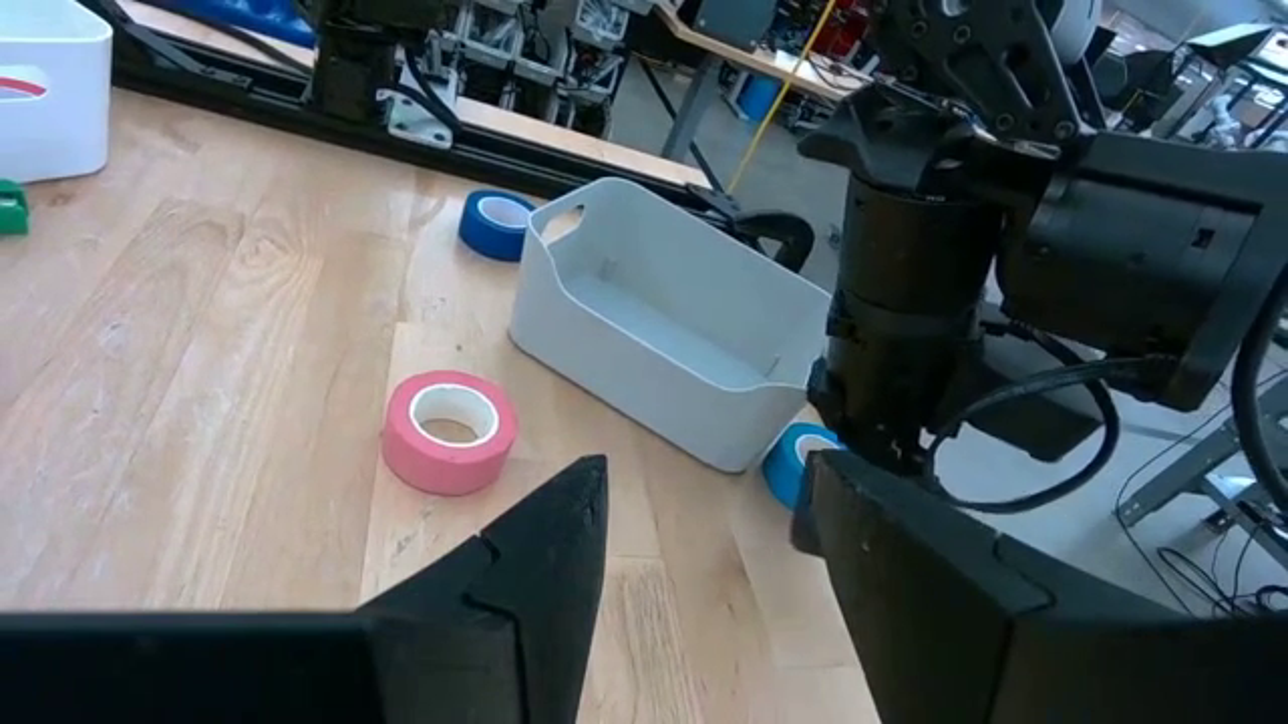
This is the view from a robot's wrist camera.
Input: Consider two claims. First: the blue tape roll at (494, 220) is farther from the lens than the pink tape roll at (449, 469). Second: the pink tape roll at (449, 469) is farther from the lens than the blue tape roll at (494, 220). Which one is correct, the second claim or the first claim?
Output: the first claim
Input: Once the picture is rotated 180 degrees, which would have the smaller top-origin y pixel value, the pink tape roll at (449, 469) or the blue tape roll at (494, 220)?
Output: the pink tape roll
